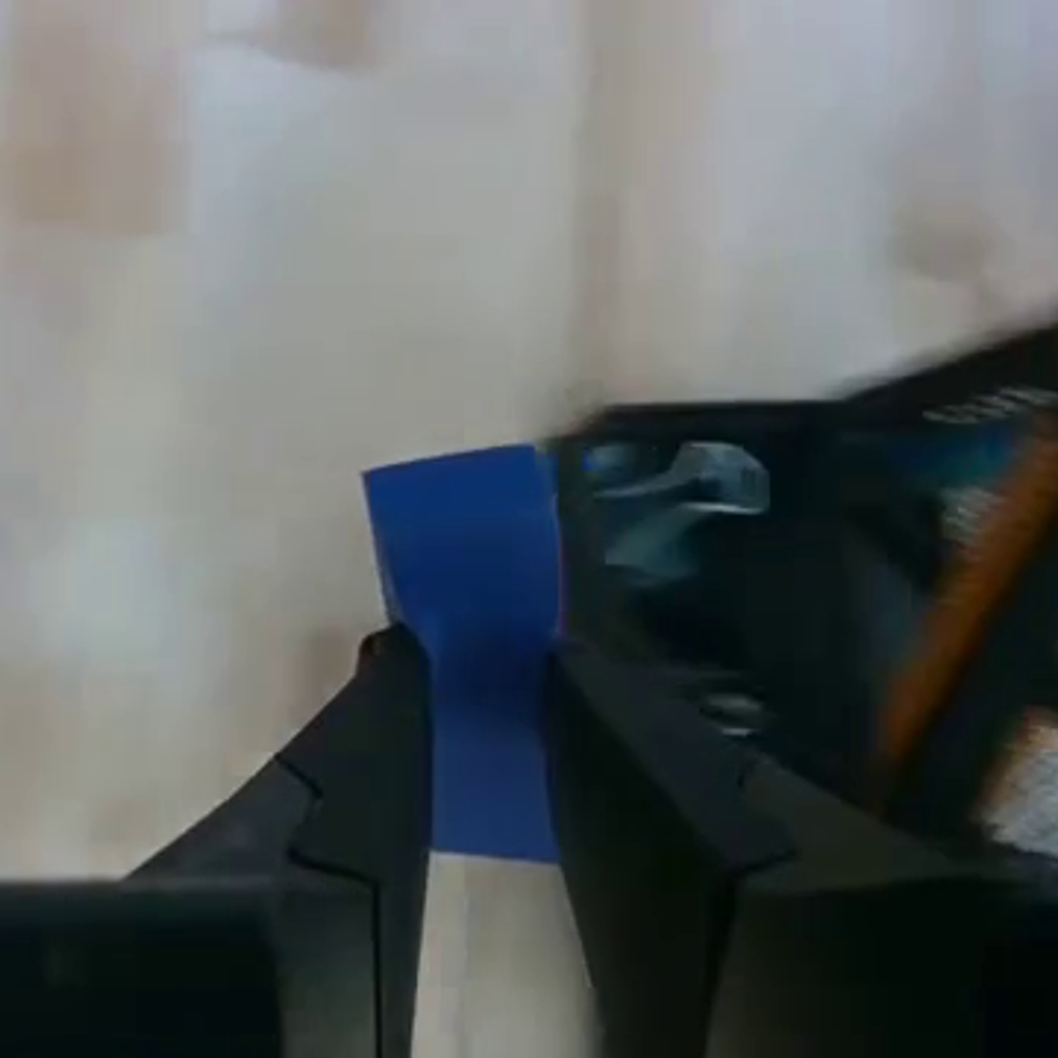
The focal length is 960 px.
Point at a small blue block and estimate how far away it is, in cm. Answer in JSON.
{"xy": [465, 533], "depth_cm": 10.0}
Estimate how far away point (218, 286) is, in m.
0.217
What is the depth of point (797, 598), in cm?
20.3
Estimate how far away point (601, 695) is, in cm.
8.8
